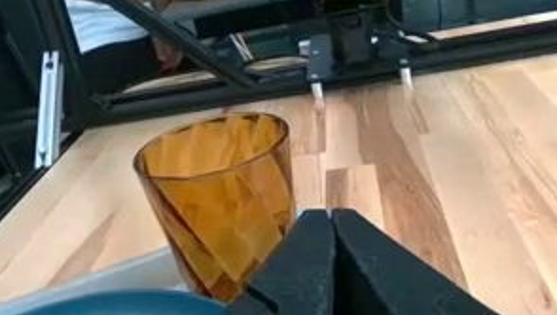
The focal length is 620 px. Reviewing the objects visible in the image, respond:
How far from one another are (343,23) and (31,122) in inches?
17.49

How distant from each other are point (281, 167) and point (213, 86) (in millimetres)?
500

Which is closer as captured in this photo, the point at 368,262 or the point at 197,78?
the point at 368,262

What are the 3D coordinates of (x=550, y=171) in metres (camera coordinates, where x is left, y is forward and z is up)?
(-0.212, 0.482, -0.011)

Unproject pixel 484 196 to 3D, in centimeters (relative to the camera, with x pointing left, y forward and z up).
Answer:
(-15.6, 46.9, -2.9)

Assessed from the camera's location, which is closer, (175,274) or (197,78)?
(175,274)

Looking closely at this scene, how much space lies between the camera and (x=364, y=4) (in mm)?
730

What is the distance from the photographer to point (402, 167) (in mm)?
536

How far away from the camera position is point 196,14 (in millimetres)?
1138

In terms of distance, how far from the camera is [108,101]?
836 mm

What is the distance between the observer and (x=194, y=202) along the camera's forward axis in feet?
1.05

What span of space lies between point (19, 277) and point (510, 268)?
1.206 feet

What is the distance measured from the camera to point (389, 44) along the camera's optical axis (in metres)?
0.76

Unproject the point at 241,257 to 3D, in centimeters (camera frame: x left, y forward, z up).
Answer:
(2.0, 33.7, -5.4)

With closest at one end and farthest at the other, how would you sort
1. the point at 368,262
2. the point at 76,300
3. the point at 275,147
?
the point at 368,262
the point at 275,147
the point at 76,300

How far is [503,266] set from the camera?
1.280ft

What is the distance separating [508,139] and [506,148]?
1.8 cm

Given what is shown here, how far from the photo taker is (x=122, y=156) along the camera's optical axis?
68.8cm

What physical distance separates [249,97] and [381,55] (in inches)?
6.82

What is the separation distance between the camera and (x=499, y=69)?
2.327ft

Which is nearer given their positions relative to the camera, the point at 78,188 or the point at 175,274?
the point at 175,274

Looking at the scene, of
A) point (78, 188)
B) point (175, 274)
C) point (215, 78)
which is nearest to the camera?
point (175, 274)

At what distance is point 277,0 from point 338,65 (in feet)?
1.32
